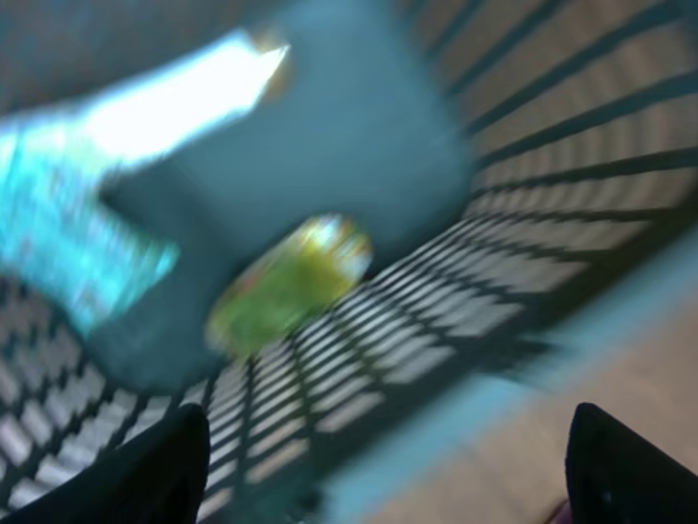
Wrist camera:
I want to know how far the spot at 176,207 is from the camera. Give it in millimeters. A rough figure will do. Digits only. 395
Give the 3D distance separating the spot at 495,251 and the spot at 224,415. Give it in millimeters. A rough figure will do. Digits only. 195
Say which is more distant from the camera: the spot at 386,415 or the spot at 224,415. spot at 224,415
